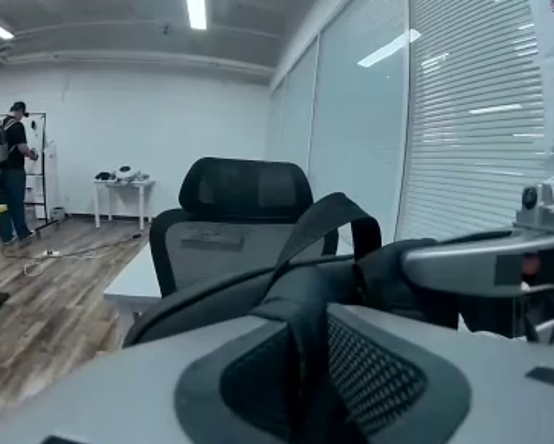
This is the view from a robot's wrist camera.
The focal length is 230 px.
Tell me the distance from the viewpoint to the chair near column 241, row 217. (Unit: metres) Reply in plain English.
Estimated at 0.65 meters.
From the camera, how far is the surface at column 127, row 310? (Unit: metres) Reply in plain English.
The camera is 0.63 meters from the surface at column 127, row 310.
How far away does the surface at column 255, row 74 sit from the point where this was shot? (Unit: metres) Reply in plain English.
The depth is 3.29 meters.
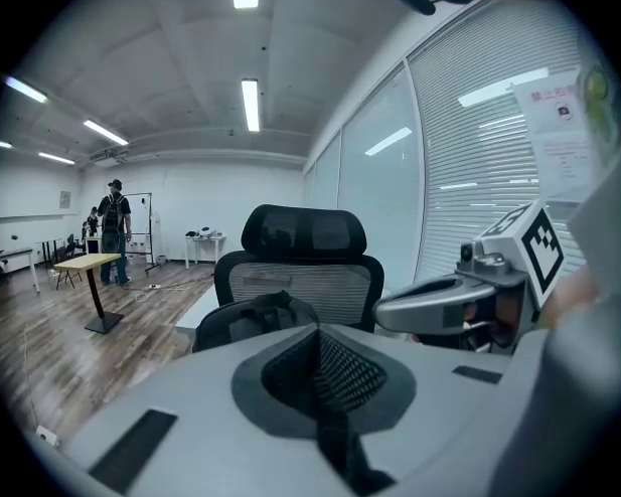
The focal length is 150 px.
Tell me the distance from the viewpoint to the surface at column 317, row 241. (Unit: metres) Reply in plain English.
Estimated at 0.46 meters.
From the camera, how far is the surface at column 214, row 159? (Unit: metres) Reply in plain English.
The camera is 3.04 meters from the surface at column 214, row 159.
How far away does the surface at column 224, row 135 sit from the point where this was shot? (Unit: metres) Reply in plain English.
The depth is 2.61 meters.
